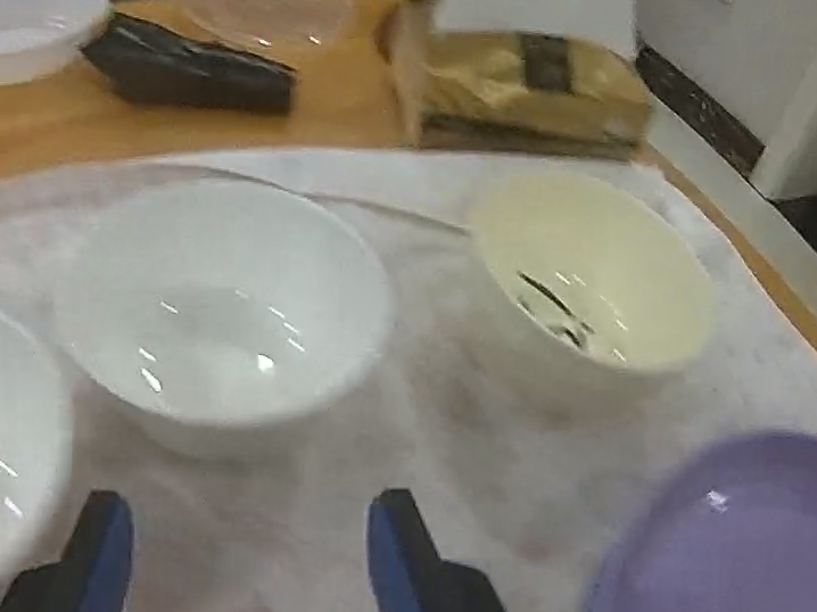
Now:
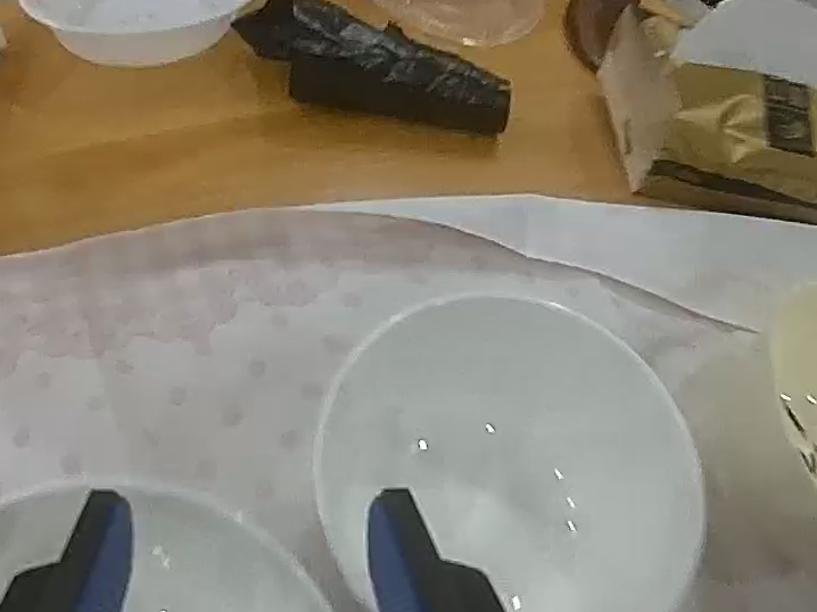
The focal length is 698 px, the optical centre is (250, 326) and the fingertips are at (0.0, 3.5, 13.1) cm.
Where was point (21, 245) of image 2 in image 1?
out of view
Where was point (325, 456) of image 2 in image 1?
[82, 313]
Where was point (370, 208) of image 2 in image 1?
[163, 161]
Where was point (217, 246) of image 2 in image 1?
[46, 199]
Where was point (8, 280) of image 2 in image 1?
out of view
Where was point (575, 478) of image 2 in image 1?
[304, 330]
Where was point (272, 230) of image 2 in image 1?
[89, 186]
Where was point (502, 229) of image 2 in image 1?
[275, 172]
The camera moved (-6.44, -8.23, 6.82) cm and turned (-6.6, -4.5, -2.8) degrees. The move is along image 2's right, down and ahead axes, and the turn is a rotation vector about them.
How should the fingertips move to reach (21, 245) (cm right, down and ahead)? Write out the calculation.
Same point in image 1: out of view, so can't triangulate
Depth ~ 29.4 cm
Right of the camera ~ -10.1 cm
Down from the camera ~ -3.6 cm
Offset = (right, down, depth) - fingertips = (-10.1, -3.6, 29.4) - (0.0, 3.5, 13.1) = (-10.1, -7.1, 16.3) cm
Between the fingers? no
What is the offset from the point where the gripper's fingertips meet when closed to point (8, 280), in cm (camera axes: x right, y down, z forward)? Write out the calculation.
Same point in image 1: out of view, so can't triangulate
Depth ~ 26.5 cm
Right of the camera ~ -9.6 cm
Down from the camera ~ -1.8 cm
Offset = (right, down, depth) - fingertips = (-9.6, -1.8, 26.5) - (0.0, 3.5, 13.1) = (-9.6, -5.3, 13.4) cm
Between the fingers? no
